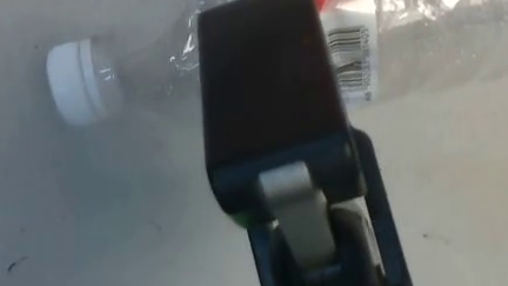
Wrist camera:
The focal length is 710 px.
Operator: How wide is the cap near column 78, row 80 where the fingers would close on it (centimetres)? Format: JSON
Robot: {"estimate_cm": 2.6}
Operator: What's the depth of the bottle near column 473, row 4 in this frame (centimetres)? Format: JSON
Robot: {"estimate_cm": 24.7}
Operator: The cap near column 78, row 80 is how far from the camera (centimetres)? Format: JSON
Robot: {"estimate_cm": 26.9}
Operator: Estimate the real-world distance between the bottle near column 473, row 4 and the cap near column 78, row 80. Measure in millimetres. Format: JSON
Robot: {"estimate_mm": 143}
